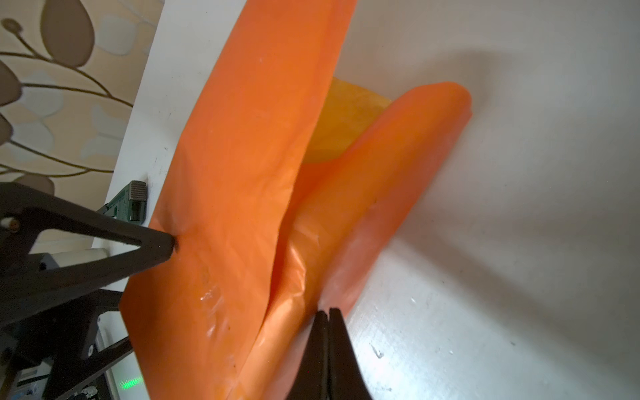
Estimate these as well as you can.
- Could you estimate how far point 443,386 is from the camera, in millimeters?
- 121 millimeters
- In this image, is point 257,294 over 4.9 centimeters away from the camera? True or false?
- True
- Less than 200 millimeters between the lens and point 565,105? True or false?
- True
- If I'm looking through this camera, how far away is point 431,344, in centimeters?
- 12.5 centimeters
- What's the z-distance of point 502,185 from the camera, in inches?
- 4.5 inches
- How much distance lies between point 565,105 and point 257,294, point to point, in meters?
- 0.160 meters
